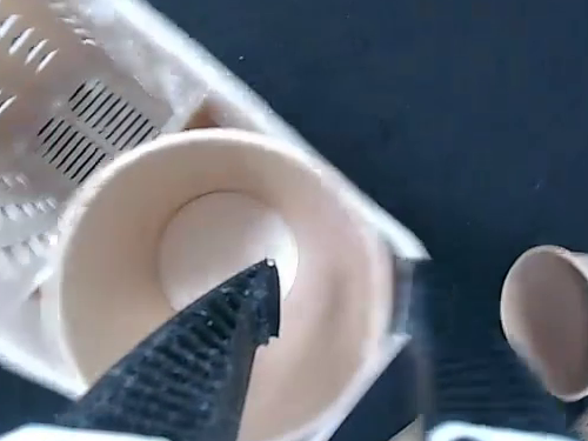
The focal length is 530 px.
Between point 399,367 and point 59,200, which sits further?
point 399,367

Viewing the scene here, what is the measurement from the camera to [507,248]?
307 mm

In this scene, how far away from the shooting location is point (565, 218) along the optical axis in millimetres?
310

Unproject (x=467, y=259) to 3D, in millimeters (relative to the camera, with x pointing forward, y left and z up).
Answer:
(304, -99, -22)

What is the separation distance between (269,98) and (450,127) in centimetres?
10.2

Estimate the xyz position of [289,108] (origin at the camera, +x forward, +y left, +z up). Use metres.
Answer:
(0.280, 0.002, 0.059)

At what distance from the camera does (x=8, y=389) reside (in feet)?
0.915

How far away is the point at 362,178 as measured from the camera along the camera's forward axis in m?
0.290

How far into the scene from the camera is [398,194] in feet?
0.965

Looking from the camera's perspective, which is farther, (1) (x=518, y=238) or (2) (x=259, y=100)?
(1) (x=518, y=238)

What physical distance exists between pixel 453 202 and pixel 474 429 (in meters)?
0.232

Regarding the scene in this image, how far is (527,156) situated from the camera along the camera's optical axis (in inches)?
11.90

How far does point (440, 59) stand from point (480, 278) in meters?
0.126

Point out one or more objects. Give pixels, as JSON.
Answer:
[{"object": "tan paper cup", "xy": [133, 276]}, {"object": "beige slotted basket", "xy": [14, 29]}]

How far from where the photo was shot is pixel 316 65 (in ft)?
0.918

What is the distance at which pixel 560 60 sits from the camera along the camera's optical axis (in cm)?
29.9
